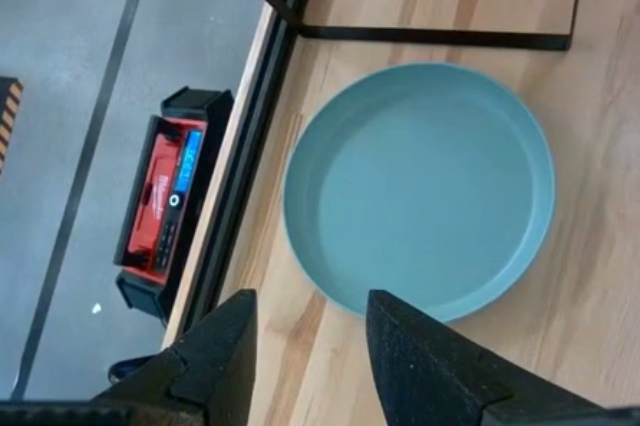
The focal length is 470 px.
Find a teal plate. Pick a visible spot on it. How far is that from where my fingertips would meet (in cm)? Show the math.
Where the fingertips would meet: at (318, 312), depth ≈ 11.0 cm
Teal plate: at (421, 195), depth ≈ 33.4 cm
Ahead = object depth − fingertip depth = 33.4 − 11.0 = 22.4 cm
Right of the fingertips ≈ 9.4 cm
Down from the fingertips ≈ -4.4 cm
Straight-line distance = √(ahead² + right² + down²) = √(22.4² + 9.4² + (-4.4)²) = 24.7 cm
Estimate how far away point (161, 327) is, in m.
1.53
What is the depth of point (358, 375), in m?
0.34
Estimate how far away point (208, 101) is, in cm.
103.8
